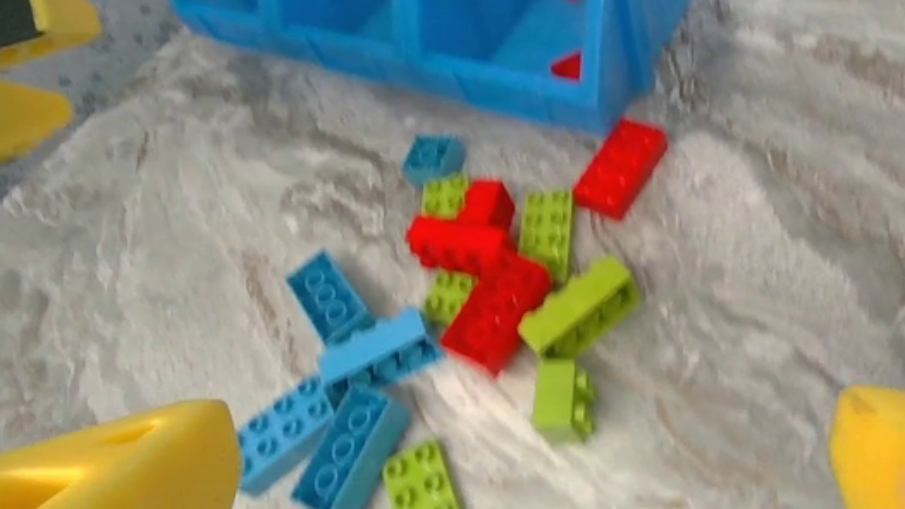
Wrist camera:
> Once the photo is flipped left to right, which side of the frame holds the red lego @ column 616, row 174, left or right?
Left.
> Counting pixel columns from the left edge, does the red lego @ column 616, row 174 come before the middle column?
No.
